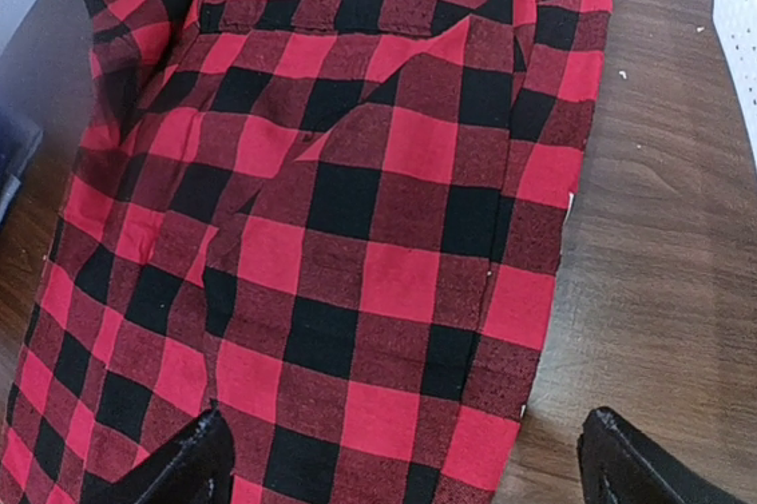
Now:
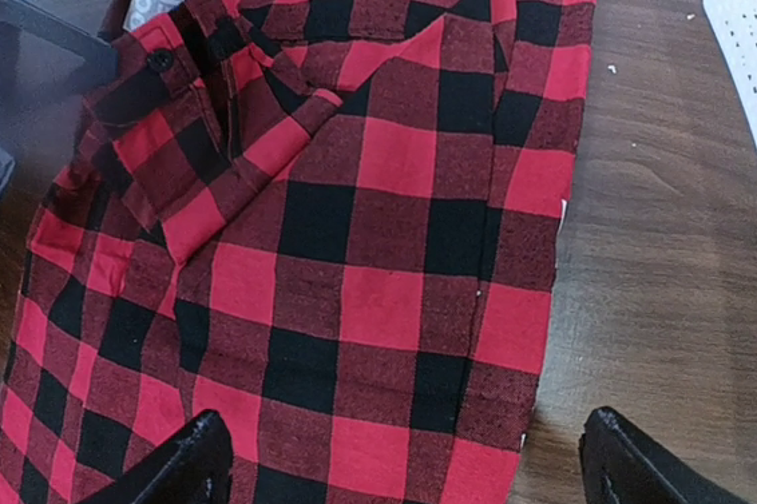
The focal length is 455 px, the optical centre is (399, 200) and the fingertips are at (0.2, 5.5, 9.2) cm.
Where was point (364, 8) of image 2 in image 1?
[394, 5]
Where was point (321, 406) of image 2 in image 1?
[339, 371]
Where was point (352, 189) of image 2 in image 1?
[378, 172]
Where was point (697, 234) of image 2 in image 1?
[693, 232]
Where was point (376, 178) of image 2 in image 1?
[400, 163]
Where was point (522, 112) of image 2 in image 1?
[537, 110]
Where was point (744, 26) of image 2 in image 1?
[748, 40]
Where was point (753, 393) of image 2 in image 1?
[738, 384]
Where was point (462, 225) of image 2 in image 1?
[477, 210]
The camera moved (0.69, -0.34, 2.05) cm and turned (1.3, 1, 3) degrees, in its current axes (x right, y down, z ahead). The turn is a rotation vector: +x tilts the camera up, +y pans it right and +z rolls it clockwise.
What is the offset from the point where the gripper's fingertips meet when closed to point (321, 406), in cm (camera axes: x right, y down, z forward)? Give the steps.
Match in image 1: (339, 371)
Lens distortion: too large to triangulate
Depth by eye ≈ 20.5 cm
Right of the camera ≈ -3.8 cm
Down from the camera ≈ 10.1 cm
Offset = (right, down, depth) - fingertips = (-3.8, 10.1, 20.5) - (0.2, 5.5, 9.2) = (-4.0, 4.6, 11.3) cm
Between the fingers? no
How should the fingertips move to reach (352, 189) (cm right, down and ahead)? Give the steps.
Match in image 1: (378, 172)
Lens distortion: small
Corrected for the turn = (378, 172) rotated by (-1.3, -1, -3) degrees = (369, 184)
Disparity in x = 369 - 352 = 17 px
Pixels from centre = 369 - 399 = -30 px
Depth = (focal length · move right - pixels from centre · move ahead) / disparity = (455 · 0.69 - (-30) · 2.05) / 17 = (313.95 - (-61.5)) / 17 = 375.45 / 17 = 22.1 cm
Right of the camera = (x - centre x) · depth / focal length = (352 - 399) · 22.1 / 455 = -2.3 cm
Down from the camera = (y - centre y) · depth / focal length = (189 - 200) · 22.1 / 455 = -0.5 cm
Offset = (right, down, depth) - fingertips = (-2.3, -0.5, 22.1) - (0.2, 5.5, 9.2) = (-2.5, -6.0, 12.9) cm
Between the fingers? no
